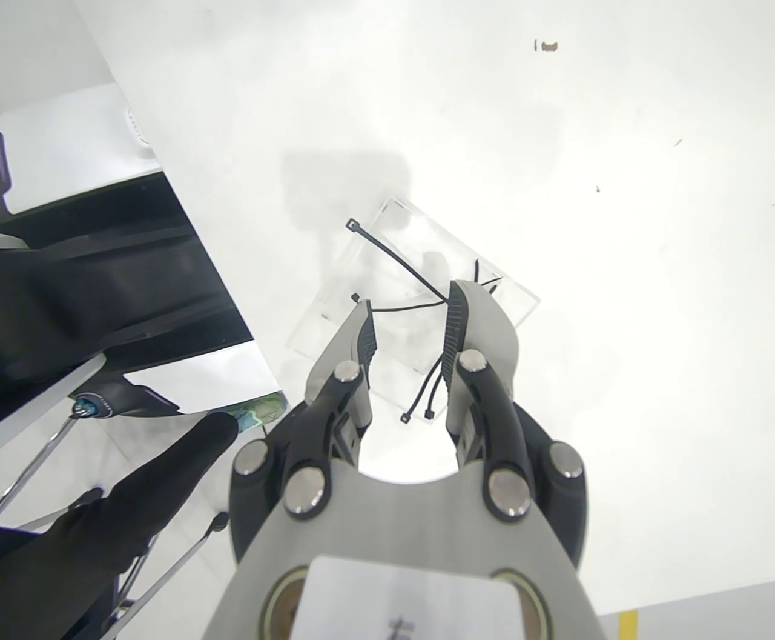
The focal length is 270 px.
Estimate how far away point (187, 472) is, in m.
0.684
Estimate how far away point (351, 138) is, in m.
0.145
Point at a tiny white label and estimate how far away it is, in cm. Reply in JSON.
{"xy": [348, 599], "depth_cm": 4.3}
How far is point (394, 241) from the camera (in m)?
0.163
